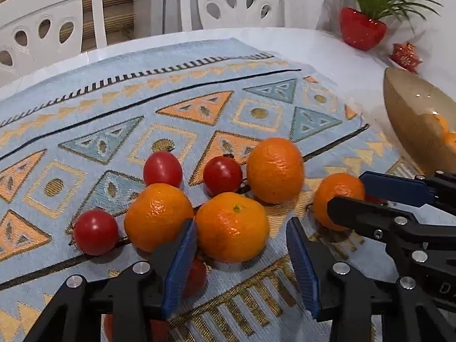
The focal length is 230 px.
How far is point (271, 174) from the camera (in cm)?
14.7
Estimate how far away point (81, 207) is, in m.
0.14
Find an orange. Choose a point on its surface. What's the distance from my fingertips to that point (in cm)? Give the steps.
Where the fingertips would meet: pixel (240, 227), depth ≈ 13.1 cm
Orange: pixel (231, 227), depth ≈ 12.1 cm
Forward = object depth − fingertip depth = 12.1 − 13.1 = -1.0 cm
Right of the fingertips ≈ -0.4 cm
Down from the fingertips ≈ -0.3 cm
Straight-line distance = √(forward² + right² + down²) = √((-1.0)² + (-0.4)² + (-0.3)²) = 1.1 cm
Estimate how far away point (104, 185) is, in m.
0.15
